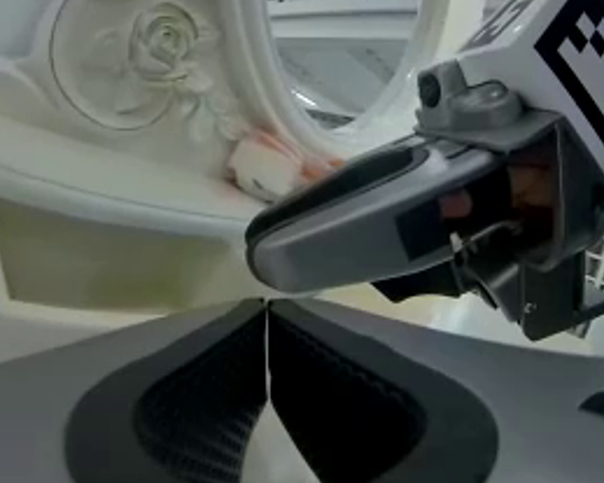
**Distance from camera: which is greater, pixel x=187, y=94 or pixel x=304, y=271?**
Pixel x=187, y=94

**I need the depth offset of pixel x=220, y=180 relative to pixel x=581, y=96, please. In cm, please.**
23 centimeters

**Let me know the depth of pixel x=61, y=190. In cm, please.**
12 centimeters

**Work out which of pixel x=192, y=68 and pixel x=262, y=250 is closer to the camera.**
Pixel x=262, y=250

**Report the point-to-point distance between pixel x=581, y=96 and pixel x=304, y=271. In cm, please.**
12 centimeters

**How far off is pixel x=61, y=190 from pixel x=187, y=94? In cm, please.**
18 centimeters

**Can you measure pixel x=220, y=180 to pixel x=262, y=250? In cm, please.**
21 centimeters

